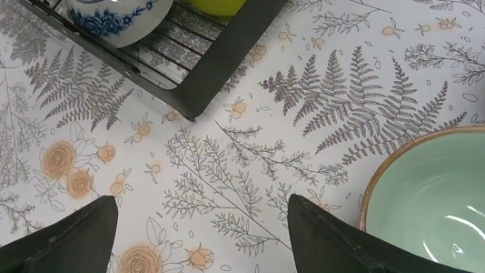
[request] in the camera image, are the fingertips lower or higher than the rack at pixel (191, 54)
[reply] Lower.
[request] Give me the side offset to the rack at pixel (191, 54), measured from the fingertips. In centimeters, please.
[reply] left 1.3
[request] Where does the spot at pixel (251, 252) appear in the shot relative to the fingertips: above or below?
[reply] Below.
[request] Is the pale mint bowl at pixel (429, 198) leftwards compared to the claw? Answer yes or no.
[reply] No.
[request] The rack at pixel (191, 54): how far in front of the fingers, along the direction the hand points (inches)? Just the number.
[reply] 8.8
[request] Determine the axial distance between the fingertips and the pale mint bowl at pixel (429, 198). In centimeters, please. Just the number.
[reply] 4.5
